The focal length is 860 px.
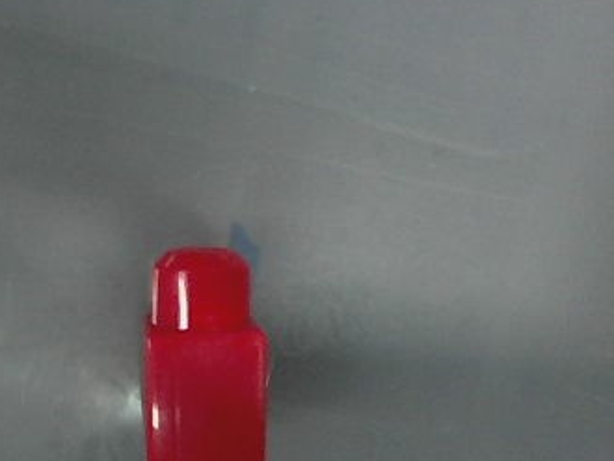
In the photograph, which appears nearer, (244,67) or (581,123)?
(244,67)

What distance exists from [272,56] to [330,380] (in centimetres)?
10.1

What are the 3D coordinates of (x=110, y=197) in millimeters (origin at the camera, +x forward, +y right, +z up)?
(249, -58, 10)

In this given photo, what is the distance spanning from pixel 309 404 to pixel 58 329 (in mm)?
81

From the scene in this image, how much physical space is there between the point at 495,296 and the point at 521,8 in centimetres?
8.9

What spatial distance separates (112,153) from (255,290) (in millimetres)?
60

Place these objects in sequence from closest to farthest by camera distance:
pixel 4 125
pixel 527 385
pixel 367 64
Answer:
pixel 4 125, pixel 367 64, pixel 527 385

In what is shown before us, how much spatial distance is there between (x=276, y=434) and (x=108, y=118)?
110mm

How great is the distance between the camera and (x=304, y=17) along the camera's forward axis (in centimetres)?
25.5

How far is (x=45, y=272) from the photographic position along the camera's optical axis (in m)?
0.247

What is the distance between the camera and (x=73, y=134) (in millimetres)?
244

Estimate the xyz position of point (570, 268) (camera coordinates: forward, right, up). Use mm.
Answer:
(282, 82, -12)

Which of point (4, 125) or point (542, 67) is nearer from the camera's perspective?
point (4, 125)

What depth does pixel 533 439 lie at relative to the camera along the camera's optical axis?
0.943ft

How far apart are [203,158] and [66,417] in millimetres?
89

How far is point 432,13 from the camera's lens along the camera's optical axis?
26.3cm

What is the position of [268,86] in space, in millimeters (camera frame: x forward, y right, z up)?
(255, -11, 43)

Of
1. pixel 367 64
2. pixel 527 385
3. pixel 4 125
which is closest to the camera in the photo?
pixel 4 125

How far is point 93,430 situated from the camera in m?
0.256

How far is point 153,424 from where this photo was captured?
0.228 meters

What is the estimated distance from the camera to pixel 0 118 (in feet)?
0.785

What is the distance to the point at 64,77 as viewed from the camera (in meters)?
0.242
